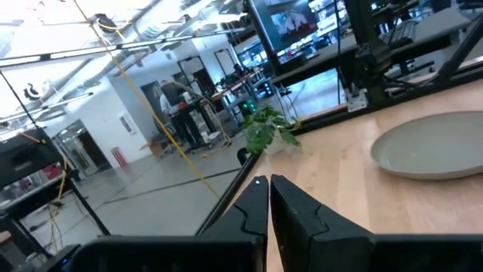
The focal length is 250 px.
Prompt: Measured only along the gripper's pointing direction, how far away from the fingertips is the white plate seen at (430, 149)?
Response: About 0.278 meters

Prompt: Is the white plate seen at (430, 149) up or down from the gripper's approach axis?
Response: Down

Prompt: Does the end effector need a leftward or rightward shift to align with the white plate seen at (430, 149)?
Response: Right

